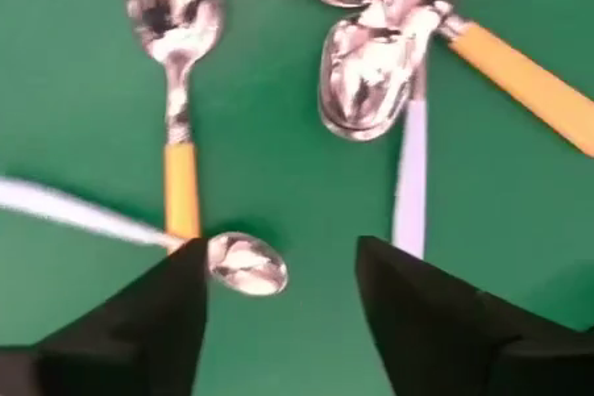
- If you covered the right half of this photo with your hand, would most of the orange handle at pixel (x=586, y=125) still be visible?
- no
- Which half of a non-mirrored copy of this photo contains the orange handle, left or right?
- right
